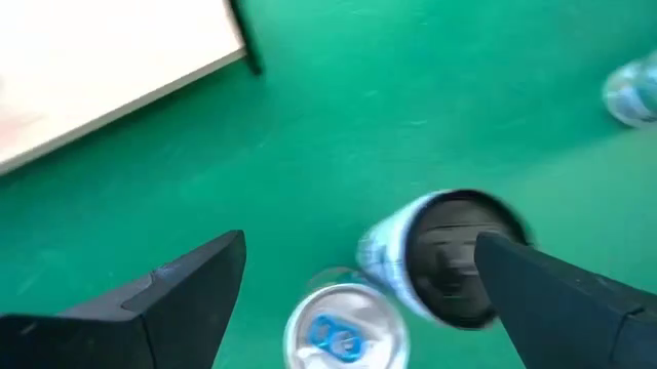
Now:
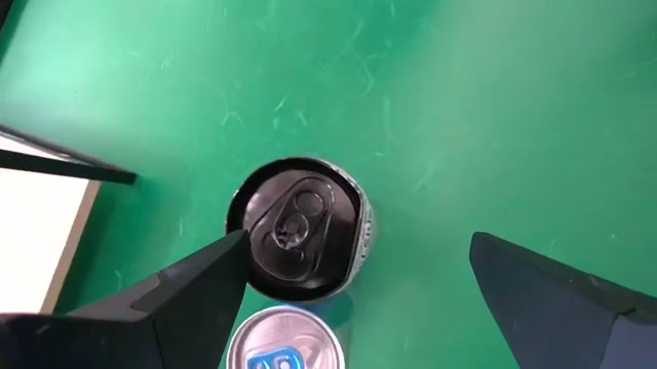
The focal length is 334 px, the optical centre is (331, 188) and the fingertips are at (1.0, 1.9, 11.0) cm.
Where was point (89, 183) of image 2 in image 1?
[234, 52]
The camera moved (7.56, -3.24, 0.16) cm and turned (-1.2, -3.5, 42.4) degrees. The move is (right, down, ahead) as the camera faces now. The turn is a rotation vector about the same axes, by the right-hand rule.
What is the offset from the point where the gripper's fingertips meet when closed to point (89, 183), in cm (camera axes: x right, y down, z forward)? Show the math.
In image 1: (234, 52)
Lens distortion: small
With the camera's turn undone = (234, 52) rotated by (1.2, 3.5, -42.4) degrees = (186, 140)
Disparity in x = 186 − 89 = 97 px
Pixels from centre = 186 − 331 = -145 px
Depth = (focal length × move right − pixels from centre × move ahead) / disparity = (334 × 7.56 − (-145) × 0.16) / 97 = (2525.04 − (-23.2)) / 97 = 2548.24 / 97 = 26.3 cm
Right of the camera ≈ -19.3 cm
Down from the camera ≈ -0.3 cm
From the fingertips = (right, down, depth) − fingertips = (-19.3, -0.3, 26.3) − (1.0, 1.9, 11.0) = (-20.3, -2.2, 15.3) cm
Between the fingers? no
